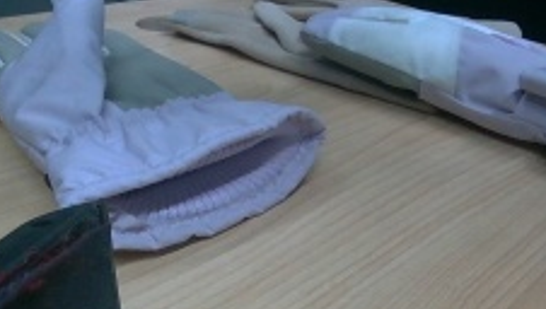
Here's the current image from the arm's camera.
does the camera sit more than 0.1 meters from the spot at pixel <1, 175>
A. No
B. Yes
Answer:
B
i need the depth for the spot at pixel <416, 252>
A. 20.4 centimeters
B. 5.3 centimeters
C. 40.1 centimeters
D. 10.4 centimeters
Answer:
A
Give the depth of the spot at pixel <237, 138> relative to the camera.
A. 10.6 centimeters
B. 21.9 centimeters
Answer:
B
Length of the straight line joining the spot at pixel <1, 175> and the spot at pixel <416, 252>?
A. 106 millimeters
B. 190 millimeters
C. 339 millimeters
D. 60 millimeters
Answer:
B
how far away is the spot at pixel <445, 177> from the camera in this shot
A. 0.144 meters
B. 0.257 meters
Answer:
B
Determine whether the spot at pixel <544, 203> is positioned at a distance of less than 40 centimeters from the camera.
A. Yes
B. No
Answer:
A
